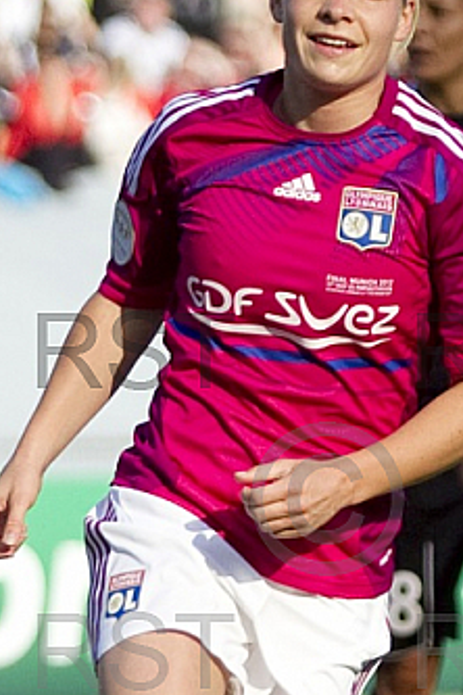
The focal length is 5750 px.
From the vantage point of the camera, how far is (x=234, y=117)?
9.47 metres

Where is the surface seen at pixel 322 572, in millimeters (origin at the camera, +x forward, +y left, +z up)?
(9305, -147, -365)

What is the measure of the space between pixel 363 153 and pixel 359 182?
94 mm

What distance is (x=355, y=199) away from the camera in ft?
30.3

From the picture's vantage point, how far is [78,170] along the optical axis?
36595 mm

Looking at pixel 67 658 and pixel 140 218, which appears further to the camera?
pixel 67 658

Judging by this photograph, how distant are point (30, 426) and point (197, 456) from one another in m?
0.31

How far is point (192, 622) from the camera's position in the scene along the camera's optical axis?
8955mm

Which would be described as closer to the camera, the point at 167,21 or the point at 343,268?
the point at 343,268

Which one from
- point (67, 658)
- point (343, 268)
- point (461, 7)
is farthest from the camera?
point (67, 658)

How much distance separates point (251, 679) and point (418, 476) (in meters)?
0.44

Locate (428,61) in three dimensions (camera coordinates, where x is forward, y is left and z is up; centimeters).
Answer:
(1536, -53, 76)

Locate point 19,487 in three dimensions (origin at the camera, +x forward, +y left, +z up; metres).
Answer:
(8.93, 0.33, -0.22)

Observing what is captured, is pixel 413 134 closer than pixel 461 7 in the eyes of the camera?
Yes

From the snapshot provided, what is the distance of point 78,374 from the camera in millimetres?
9461

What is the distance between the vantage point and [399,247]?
928 centimetres

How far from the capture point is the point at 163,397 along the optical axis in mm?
9426

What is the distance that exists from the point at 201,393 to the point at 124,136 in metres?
27.7

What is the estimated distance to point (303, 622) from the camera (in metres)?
9.24

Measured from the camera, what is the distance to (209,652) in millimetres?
9008

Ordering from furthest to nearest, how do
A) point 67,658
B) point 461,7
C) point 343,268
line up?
point 67,658 > point 461,7 > point 343,268

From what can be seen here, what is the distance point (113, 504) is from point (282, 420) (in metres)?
0.31

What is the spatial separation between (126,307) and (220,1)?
3002 centimetres
